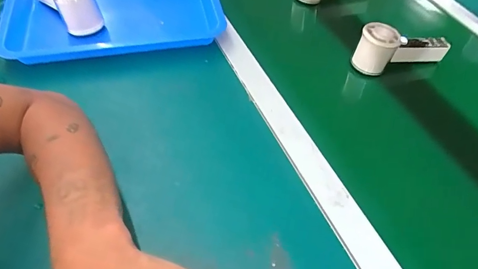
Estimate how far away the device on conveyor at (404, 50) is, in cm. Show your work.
Endpoints: (359, 40), (441, 60)
True span ≈ 12.9 cm
Span in the image = √((441 − 359)² + (60 − 40)²) = 84 px
Focal length ≈ 350 px
Distance from the camera = focal length × true span ÷ span in the image = 350 × 12.9 ÷ 84 = 53.8 cm
